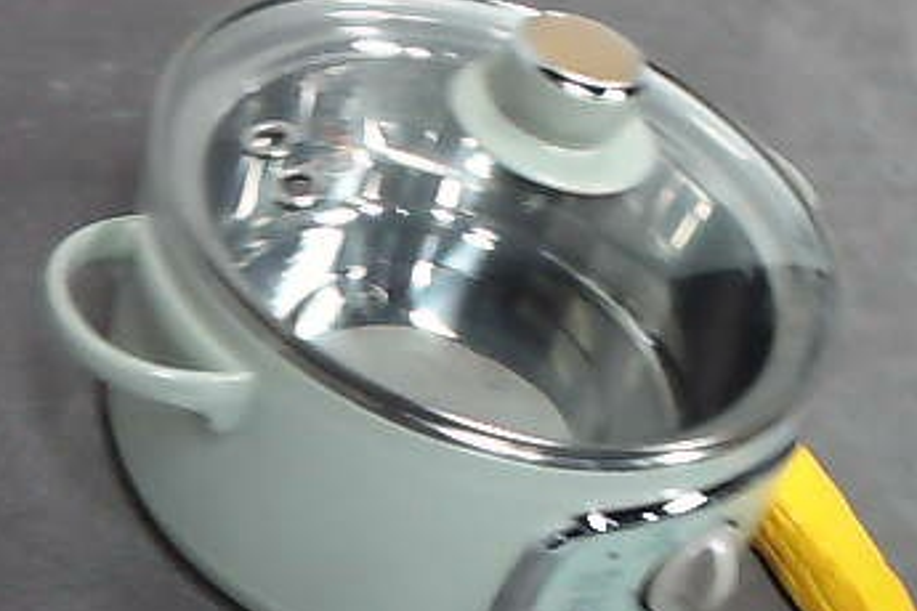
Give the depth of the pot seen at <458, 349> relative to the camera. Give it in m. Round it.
0.52 metres.

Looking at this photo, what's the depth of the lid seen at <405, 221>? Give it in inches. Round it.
20 inches.

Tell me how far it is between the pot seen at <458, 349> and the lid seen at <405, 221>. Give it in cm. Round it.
6 centimetres.

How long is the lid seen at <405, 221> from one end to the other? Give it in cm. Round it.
24 centimetres.

